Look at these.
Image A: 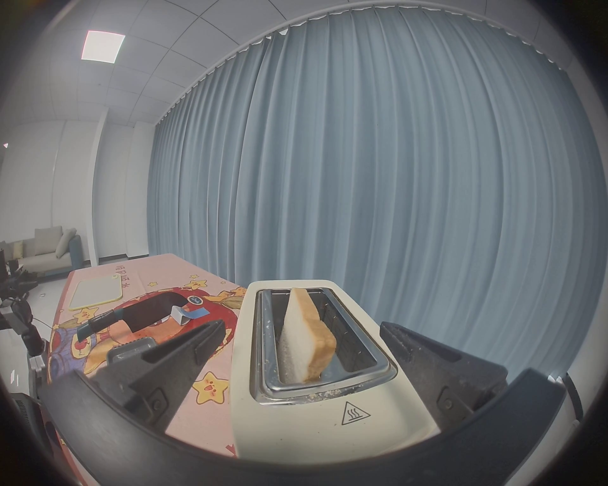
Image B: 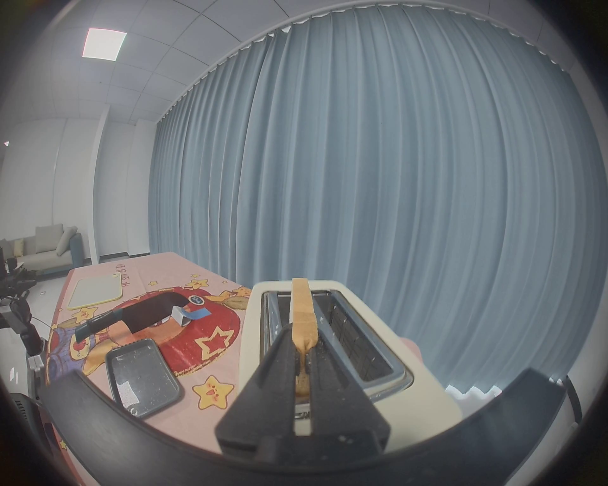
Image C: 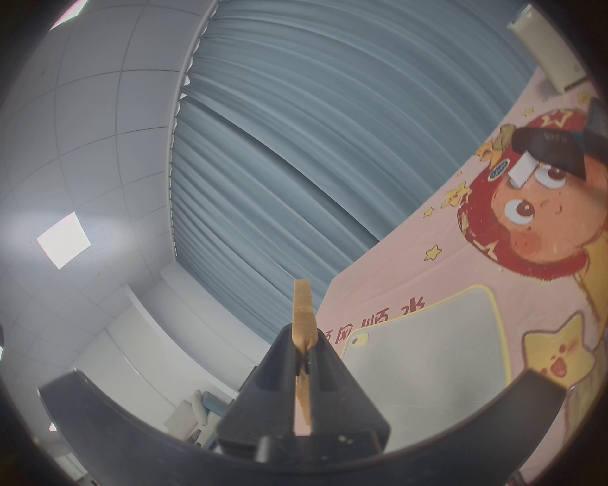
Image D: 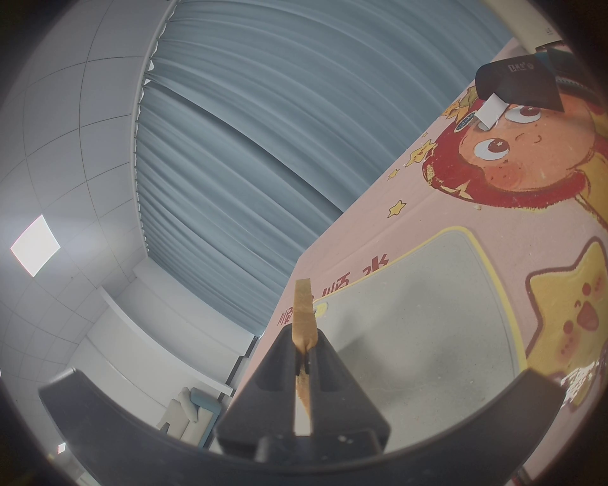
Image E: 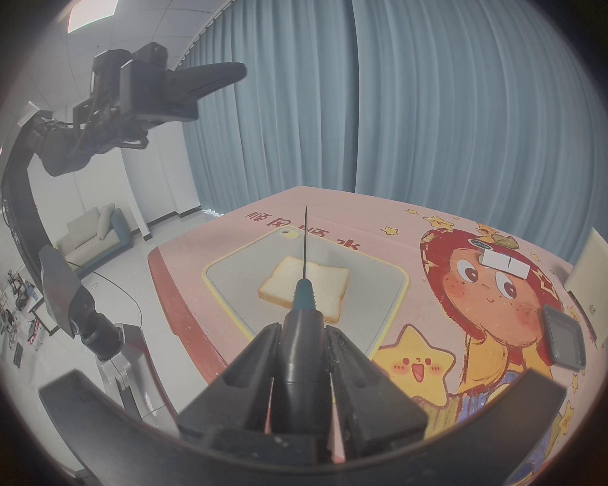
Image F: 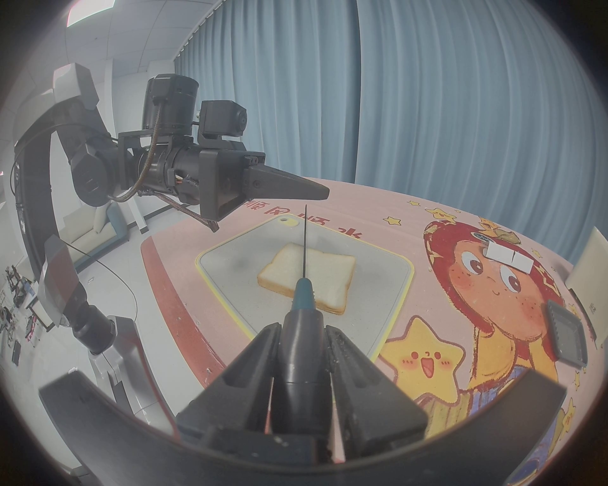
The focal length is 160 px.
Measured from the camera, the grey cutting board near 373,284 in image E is 19.8 cm away.
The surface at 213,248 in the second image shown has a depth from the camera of 142.3 cm.
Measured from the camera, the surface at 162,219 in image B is 206.5 cm away.
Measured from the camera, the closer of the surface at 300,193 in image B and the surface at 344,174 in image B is the surface at 344,174 in image B.
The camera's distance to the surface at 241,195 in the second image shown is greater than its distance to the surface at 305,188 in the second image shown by 18.3 cm.
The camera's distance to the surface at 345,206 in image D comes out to 96.3 cm.
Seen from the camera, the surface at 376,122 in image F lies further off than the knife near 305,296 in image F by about 65.3 cm.
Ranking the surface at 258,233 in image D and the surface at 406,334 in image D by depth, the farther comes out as the surface at 258,233 in image D.
